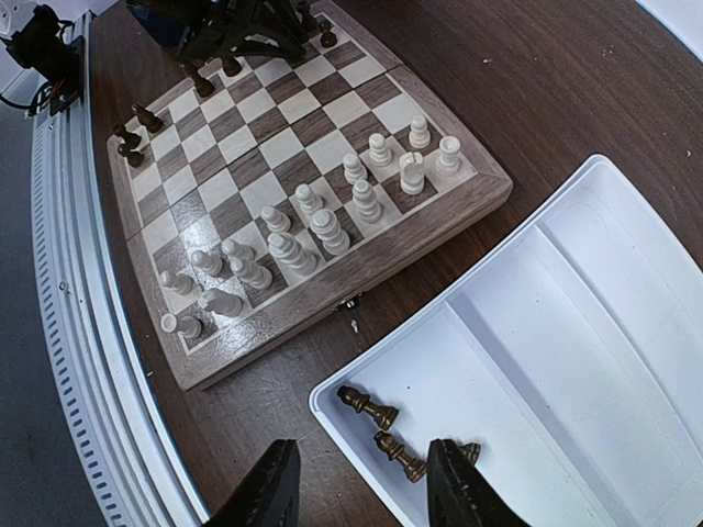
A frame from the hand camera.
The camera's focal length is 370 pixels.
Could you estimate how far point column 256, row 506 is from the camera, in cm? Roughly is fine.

6

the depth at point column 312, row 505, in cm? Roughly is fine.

23

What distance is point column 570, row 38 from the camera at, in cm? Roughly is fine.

30

